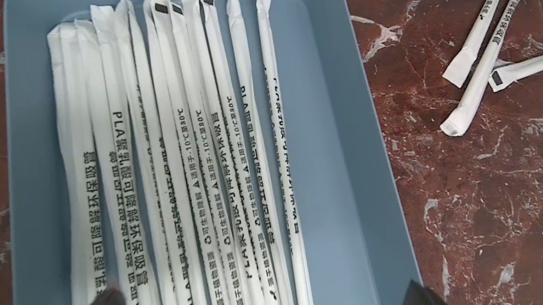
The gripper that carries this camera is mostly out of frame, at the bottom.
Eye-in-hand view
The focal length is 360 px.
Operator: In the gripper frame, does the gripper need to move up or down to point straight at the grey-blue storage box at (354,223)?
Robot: down
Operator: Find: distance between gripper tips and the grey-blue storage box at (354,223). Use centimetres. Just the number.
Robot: 14.0
